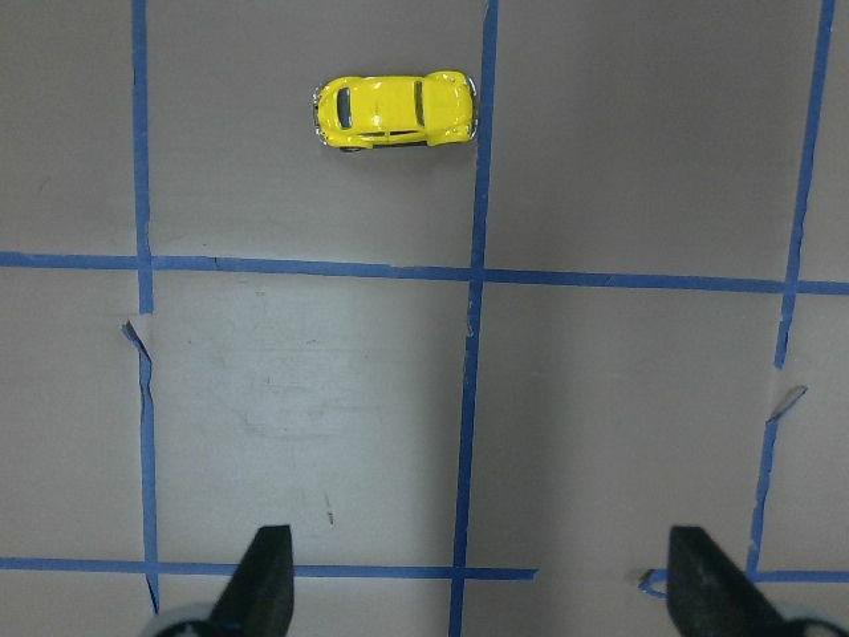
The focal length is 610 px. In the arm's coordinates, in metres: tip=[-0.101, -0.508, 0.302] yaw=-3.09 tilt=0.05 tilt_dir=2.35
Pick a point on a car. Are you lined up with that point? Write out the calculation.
Car: at (385, 112)
Going straight down, the gripper lands at: (430, 338)
Offset right in the image: about -0.030 m
Offset up in the image: about 0.158 m
Image right, in the arm's axes = (cos(yaw), sin(yaw)) = (cos(-3.09), sin(-3.09)) = (-0.999, -0.052)
Image up, in the arm's axes = (-sin(yaw), cos(yaw)) = (0.052, -0.999)
Move = offset right * image right + offset up * image up = -0.030 * (-0.999, -0.052) + 0.158 * (0.052, -0.999) = (0.038, -0.156) m
Target = tip + move = (-0.101, -0.508) + (0.038, -0.156) = (-0.063, -0.664) m
Distance to move = sqrt(0.038^2 + (-0.156)^2) = 0.161 m
Lined up (within 0.02 m)? 0.161 >= 0.02, so no
